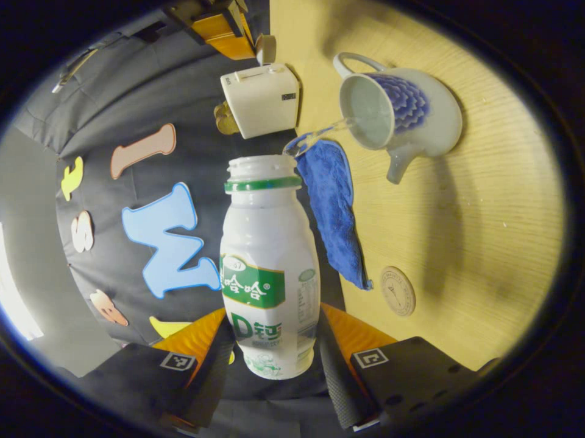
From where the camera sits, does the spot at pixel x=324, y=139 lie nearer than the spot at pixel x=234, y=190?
no
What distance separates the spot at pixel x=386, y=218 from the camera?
283 millimeters
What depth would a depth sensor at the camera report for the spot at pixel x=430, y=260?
199 millimeters
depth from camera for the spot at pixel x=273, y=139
547 millimeters
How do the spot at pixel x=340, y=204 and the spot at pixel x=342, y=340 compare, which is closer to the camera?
the spot at pixel x=342, y=340
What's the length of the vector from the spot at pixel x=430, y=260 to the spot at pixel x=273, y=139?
535 millimeters
